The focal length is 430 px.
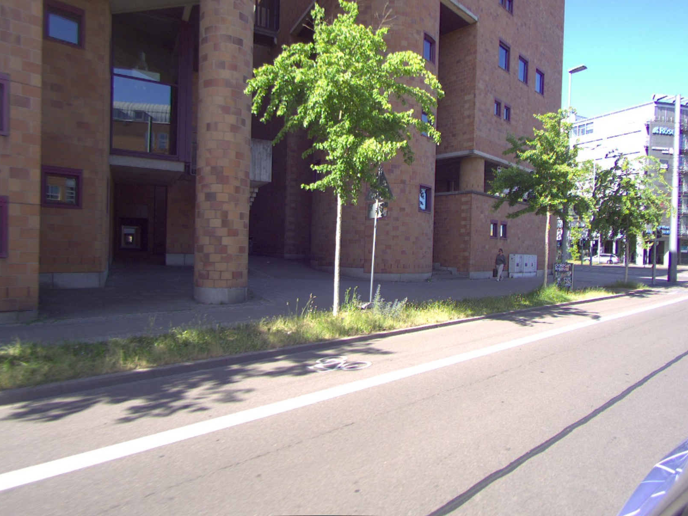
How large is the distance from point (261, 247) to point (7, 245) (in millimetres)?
21221

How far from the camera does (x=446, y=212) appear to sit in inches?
932

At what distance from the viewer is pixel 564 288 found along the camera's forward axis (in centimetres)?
1604

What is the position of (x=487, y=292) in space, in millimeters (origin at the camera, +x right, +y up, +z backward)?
(5107, -1185, -15410)

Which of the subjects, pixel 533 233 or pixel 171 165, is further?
pixel 533 233

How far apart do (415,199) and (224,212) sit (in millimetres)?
10905

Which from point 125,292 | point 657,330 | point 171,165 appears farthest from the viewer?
point 171,165

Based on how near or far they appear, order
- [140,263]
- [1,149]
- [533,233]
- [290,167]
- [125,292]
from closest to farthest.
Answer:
[1,149] → [125,292] → [140,263] → [290,167] → [533,233]

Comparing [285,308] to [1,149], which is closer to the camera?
[1,149]

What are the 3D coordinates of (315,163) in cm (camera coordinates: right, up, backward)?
(-53, 172, -805)

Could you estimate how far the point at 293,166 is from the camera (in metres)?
24.2

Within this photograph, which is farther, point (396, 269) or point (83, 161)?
point (396, 269)

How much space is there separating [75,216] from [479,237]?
1863 centimetres

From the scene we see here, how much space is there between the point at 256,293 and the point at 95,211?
15.6 feet

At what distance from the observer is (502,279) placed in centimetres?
2208

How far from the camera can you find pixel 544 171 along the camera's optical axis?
15390 millimetres

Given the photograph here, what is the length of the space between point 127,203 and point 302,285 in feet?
77.1

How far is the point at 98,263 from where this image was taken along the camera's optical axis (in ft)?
36.7

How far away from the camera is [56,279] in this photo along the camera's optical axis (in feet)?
34.7

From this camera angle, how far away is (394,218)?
18.6 m

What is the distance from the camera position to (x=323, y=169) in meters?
7.96

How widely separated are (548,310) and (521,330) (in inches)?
154

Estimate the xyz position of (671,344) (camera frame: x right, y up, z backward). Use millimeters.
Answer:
(5655, -1431, -7631)
